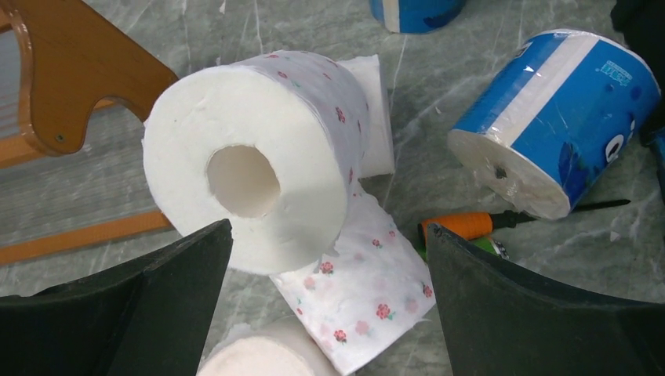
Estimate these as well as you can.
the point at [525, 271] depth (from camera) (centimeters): 8.9
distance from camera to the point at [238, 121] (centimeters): 15.6
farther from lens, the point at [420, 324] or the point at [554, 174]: point at [420, 324]
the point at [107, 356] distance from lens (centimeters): 7.2
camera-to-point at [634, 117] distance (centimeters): 23.1
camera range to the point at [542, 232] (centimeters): 31.2
